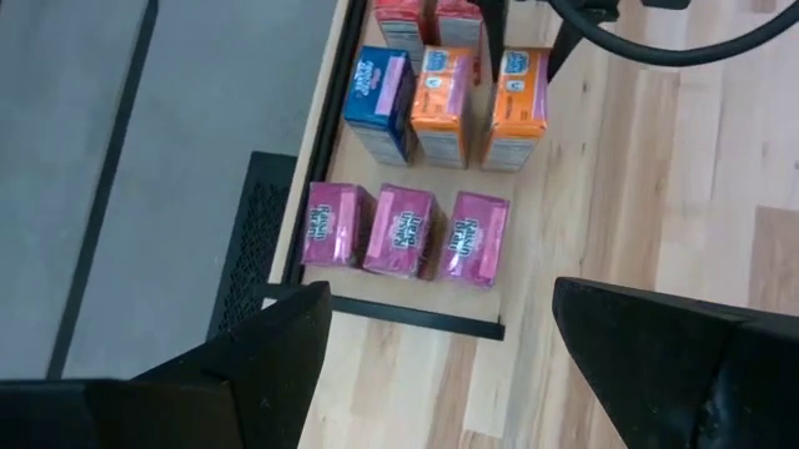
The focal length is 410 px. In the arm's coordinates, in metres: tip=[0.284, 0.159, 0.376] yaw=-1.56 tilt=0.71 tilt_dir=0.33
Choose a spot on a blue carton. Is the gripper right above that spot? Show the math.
Blue carton: pixel (378, 85)
Where the gripper would land: (502, 345)
Offset right in the image: about -0.082 m
Offset up in the image: about 0.217 m
Image right, in the arm's axes = (cos(yaw), sin(yaw)) = (cos(-1.56), sin(-1.56)) = (0.011, -1.000)
Image up, in the arm's axes = (-sin(yaw), cos(yaw)) = (1.000, 0.011)
Move = offset right * image right + offset up * image up = -0.082 * (0.011, -1.000) + 0.217 * (1.000, 0.011) = (0.216, 0.084) m
Goal = tip + move = (0.284, 0.159) + (0.216, 0.084) = (0.500, 0.243) m
Length of the move = sqrt(0.216^2 + 0.084^2) = 0.232 m
Lined up (within 0.02 m)? 0.232 >= 0.02, so no
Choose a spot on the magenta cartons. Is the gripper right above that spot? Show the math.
Magenta cartons: pixel (406, 231)
Where the gripper would land: (502, 345)
Offset right in the image: about -0.064 m
Offset up in the image: about 0.087 m
Image right, in the arm's axes = (cos(yaw), sin(yaw)) = (cos(-1.56), sin(-1.56)) = (0.011, -1.000)
Image up, in the arm's axes = (-sin(yaw), cos(yaw)) = (1.000, 0.011)
Move = offset right * image right + offset up * image up = -0.064 * (0.011, -1.000) + 0.087 * (1.000, 0.011) = (0.086, 0.065) m
Goal = tip + move = (0.284, 0.159) + (0.086, 0.065) = (0.370, 0.224) m
Length of the move = sqrt(0.086^2 + 0.065^2) = 0.108 m
Lined up (within 0.02 m)? 0.108 >= 0.02, so no
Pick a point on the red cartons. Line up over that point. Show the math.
Red cartons: pixel (460, 25)
Where the gripper would land: (502, 345)
Offset right in the image: about -0.009 m
Offset up in the image: about 0.284 m
Image right, in the arm's axes = (cos(yaw), sin(yaw)) = (cos(-1.56), sin(-1.56)) = (0.011, -1.000)
Image up, in the arm's axes = (-sin(yaw), cos(yaw)) = (1.000, 0.011)
Move = offset right * image right + offset up * image up = -0.009 * (0.011, -1.000) + 0.284 * (1.000, 0.011) = (0.284, 0.012) m
Goal = tip + move = (0.284, 0.159) + (0.284, 0.012) = (0.568, 0.171) m
Length of the move = sqrt(0.284^2 + 0.012^2) = 0.284 m
Lined up to begin with (within 0.02 m)? 0.284 >= 0.02, so no
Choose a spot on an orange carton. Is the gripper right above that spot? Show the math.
Orange carton: pixel (443, 87)
Where the gripper would land: (502, 345)
Offset right in the image: about -0.025 m
Offset up in the image: about 0.207 m
Image right, in the arm's axes = (cos(yaw), sin(yaw)) = (cos(-1.56), sin(-1.56)) = (0.011, -1.000)
Image up, in the arm's axes = (-sin(yaw), cos(yaw)) = (1.000, 0.011)
Move = offset right * image right + offset up * image up = -0.025 * (0.011, -1.000) + 0.207 * (1.000, 0.011) = (0.207, 0.027) m
Goal = tip + move = (0.284, 0.159) + (0.207, 0.027) = (0.491, 0.186) m
Length of the move = sqrt(0.207^2 + 0.027^2) = 0.209 m
Lined up (within 0.02 m)? 0.209 >= 0.02, so no
